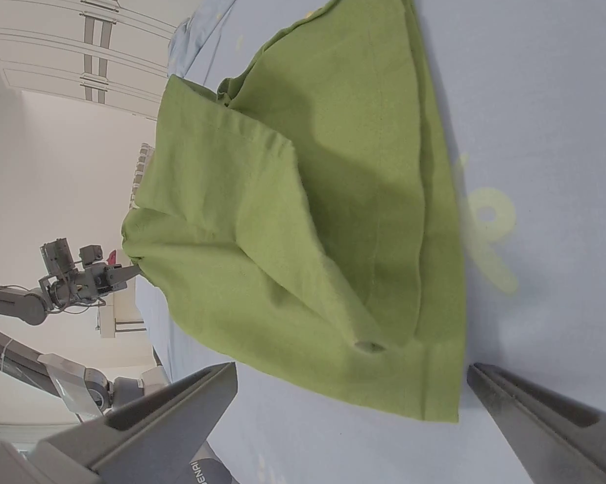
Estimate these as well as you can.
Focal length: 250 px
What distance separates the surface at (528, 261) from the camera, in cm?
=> 6.0 cm
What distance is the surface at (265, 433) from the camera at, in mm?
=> 165 mm
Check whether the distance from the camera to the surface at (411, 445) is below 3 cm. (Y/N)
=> N
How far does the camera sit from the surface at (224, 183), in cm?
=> 16.8 cm
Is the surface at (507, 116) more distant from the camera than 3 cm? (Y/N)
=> Y
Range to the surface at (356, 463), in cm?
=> 10.0 cm
